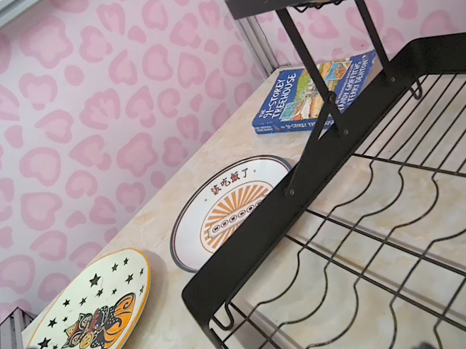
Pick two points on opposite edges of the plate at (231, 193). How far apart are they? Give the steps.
Real span ≈ 19.7 cm
Edges: (173, 258), (265, 155)
Apparent span = sqrt((265 - 173)^2 + (258 - 155)^2) = 138 px
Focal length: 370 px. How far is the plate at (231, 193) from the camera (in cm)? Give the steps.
Depth = focal length * real span / apparent span = 370 * 19.7 / 138 = 52.8 cm
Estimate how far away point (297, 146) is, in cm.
56.9
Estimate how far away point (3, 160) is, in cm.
66.2
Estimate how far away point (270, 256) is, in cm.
40.3
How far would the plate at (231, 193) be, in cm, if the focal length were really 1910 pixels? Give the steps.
Depth = focal length * real span / apparent span = 1910 * 19.7 / 138 = 272.7 cm
